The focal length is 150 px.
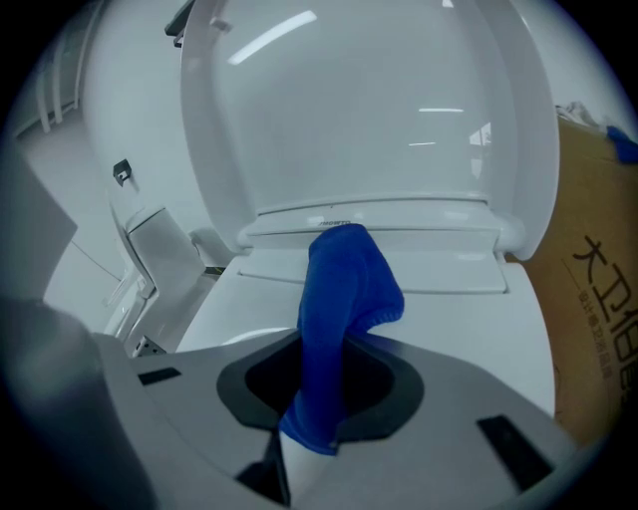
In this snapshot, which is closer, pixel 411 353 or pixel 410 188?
pixel 411 353

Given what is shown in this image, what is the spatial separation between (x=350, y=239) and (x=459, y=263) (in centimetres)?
10.7

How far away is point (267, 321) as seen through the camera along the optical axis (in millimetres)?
136

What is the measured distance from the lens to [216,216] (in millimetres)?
191

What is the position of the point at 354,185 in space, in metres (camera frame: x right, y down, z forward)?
(0.037, -0.079, 0.156)

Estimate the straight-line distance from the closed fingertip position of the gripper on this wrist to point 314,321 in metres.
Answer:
0.025

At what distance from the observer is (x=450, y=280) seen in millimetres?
105

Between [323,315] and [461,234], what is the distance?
138mm

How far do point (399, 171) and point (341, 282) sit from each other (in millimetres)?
129

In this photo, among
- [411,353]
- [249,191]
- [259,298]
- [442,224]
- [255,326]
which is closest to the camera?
[411,353]

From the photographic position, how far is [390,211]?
139 mm

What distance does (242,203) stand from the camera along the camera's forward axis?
0.694 feet

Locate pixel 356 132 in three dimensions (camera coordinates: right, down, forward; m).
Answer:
(0.035, -0.125, 0.125)

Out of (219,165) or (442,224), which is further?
(219,165)

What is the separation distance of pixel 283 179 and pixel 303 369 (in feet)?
0.657

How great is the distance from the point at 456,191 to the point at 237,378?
8.61 inches

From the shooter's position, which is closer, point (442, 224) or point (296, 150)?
point (442, 224)

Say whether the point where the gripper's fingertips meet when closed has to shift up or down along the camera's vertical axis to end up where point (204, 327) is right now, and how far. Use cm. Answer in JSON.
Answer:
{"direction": "down", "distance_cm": 3.2}

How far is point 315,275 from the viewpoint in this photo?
9.6 centimetres

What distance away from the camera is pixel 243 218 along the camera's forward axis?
0.720 feet

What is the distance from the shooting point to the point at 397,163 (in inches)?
5.06

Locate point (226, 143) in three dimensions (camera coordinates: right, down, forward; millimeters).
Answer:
(-134, -160, 163)

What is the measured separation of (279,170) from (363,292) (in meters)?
0.173

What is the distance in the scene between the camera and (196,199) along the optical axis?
1.774 feet

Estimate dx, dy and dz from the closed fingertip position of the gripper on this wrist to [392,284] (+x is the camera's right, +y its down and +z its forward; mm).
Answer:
(62, -31, 3)

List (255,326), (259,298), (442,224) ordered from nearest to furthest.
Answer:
(442,224) → (255,326) → (259,298)

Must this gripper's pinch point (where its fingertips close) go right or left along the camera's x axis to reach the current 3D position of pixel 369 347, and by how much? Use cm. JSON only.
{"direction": "right", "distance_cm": 3.3}
